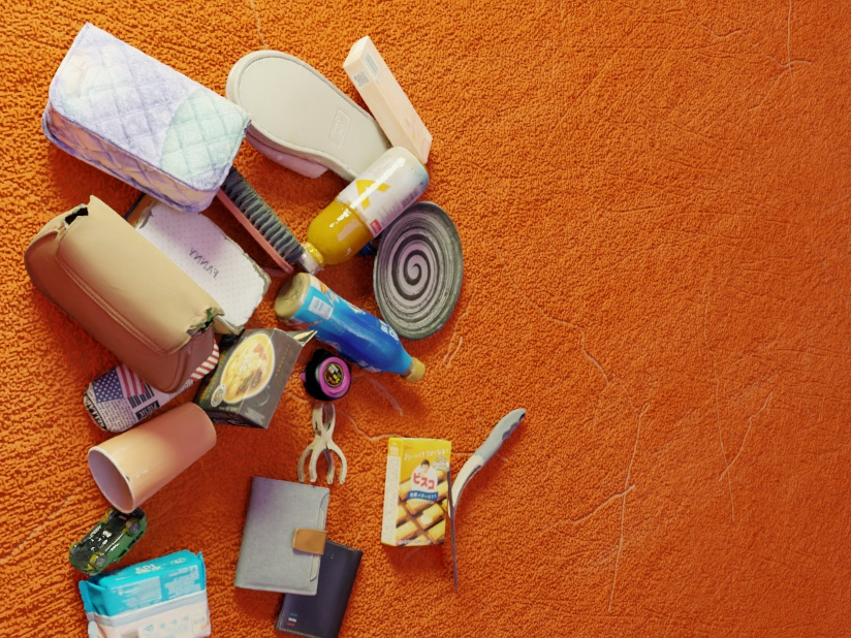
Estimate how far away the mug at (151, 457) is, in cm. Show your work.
Edge pixels: (100, 491), (204, 411)
Real span ≈ 14.0 cm
Span in the image = √((204 − 100)² + (491 − 411)²) = 131 px
Focal length ≈ 950 px
Depth = focal length × real span / span in the image = 950 × 14.0 / 131 = 101.5 cm
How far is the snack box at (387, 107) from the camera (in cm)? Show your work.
Edge pixels: (352, 45), (426, 163)
Real span ≈ 17.3 cm
Span in the image = √((426 − 352)² + (163 − 45)²) = 139 px
Depth = focal length × real span / span in the image = 950 × 17.3 / 139 = 118.2 cm
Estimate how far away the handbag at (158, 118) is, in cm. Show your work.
Edge pixels: (54, 74), (229, 171)
Real span ≈ 20.4 cm
Span in the image = √((229 − 54)² + (171 − 74)²) = 200 px
Depth = focal length × real span / span in the image = 950 × 20.4 / 200 = 96.9 cm
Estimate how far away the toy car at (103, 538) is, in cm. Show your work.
Edge pixels: (77, 569), (142, 509)
Real span ≈ 9.3 cm
Span in the image = √((142 − 77)² + (569 − 509)²) = 88 px
Depth = focal length × real span / span in the image = 950 × 9.3 / 88 = 100.4 cm
